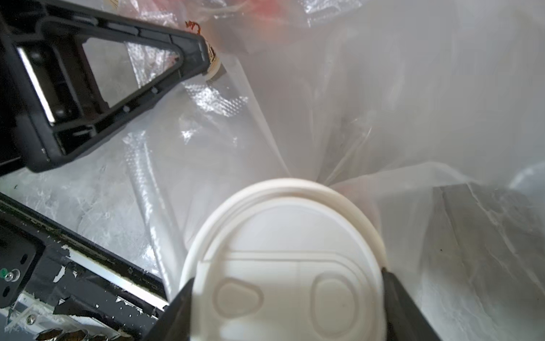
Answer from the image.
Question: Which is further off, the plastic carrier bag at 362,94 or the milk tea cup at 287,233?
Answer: plastic carrier bag

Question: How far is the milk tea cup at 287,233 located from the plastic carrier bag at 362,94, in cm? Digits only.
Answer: 26.2

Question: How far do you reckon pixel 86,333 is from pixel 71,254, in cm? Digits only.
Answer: 8.4

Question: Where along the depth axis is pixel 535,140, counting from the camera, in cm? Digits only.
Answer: 27.4

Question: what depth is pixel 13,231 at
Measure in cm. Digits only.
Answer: 30.7

